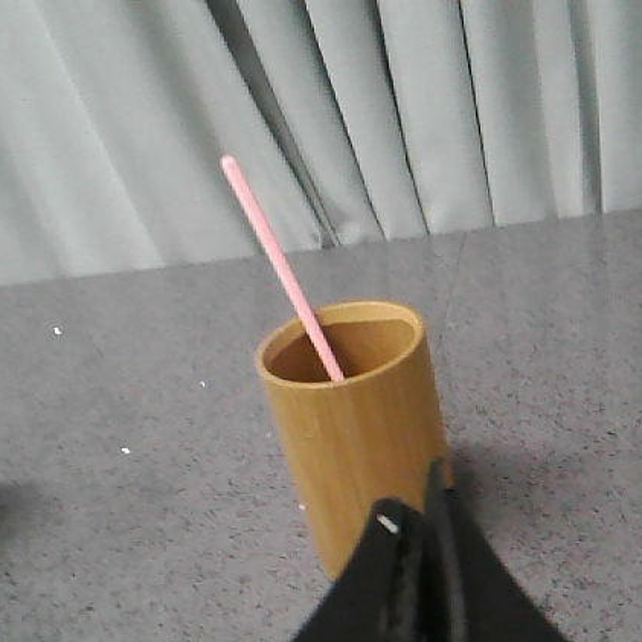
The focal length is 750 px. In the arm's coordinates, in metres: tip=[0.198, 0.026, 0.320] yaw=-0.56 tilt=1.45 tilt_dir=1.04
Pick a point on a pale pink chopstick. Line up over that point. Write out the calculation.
Pale pink chopstick: at (252, 209)
Where the gripper would land: below the picture
Gap right in the picture ≈ -0.084 m
Gap up in the picture ≈ 0.270 m
Picture right, in the arm's axes = (cos(yaw), sin(yaw)) = (cos(-0.56), sin(-0.56)) = (0.847, -0.531)
Picture up, in the arm's axes = (-sin(yaw), cos(yaw)) = (0.531, 0.847)
Move = gap right · picture right + gap up · picture up = -0.084 · (0.847, -0.531) + 0.270 · (0.531, 0.847) = (0.072, 0.273) m
Goal = tip + move = (0.198, 0.026) + (0.072, 0.273) = (0.270, 0.299) m
Length of the move = √(0.072² + 0.273²) = 0.282 m
Lined up already (within 0.02 m)? 0.282 ≥ 0.02, so no
